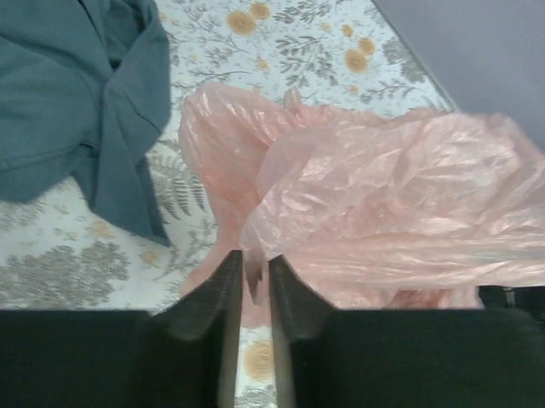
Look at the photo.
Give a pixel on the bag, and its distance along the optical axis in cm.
(410, 204), 17.6 centimeters
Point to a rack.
Not visible.
